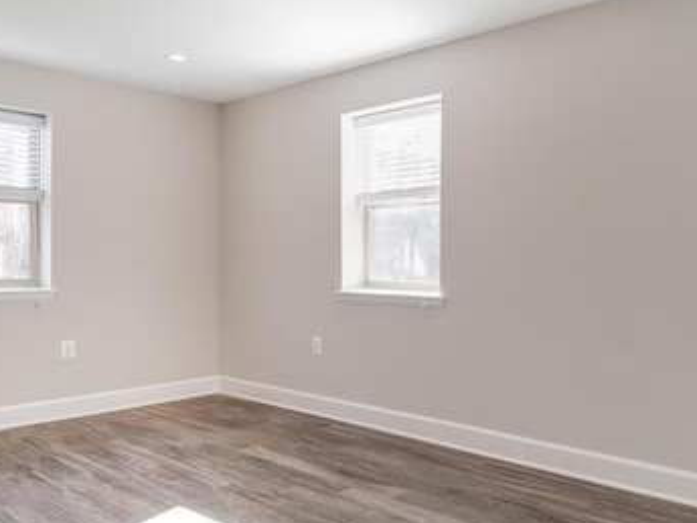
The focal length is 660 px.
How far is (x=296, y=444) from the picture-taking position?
4.01 metres

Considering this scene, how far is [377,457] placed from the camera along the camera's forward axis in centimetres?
372

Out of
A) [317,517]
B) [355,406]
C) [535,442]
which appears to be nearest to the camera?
[317,517]

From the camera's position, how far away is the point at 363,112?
451 centimetres

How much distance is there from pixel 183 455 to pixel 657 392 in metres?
2.57

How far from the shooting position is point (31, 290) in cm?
474

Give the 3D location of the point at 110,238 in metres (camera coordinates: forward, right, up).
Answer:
(5.10, -1.69, 0.17)

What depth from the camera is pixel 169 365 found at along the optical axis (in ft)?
17.8

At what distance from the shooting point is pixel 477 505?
293cm

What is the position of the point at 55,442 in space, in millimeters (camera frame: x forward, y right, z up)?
(4260, -1715, -1080)

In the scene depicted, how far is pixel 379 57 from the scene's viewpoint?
14.0 feet

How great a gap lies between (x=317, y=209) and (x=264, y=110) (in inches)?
39.9

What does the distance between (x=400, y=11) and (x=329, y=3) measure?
367 mm

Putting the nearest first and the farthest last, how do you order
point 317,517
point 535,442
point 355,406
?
point 317,517 → point 535,442 → point 355,406

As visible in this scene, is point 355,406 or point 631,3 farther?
point 355,406

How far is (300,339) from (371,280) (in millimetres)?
736

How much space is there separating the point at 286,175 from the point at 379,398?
1809 mm

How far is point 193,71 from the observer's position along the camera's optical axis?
474 cm

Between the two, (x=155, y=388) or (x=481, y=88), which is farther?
(x=155, y=388)

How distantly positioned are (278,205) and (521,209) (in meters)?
2.18

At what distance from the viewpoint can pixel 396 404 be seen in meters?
4.21

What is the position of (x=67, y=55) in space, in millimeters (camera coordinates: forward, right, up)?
(4468, -1740, 1301)

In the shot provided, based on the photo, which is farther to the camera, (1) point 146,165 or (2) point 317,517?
(1) point 146,165
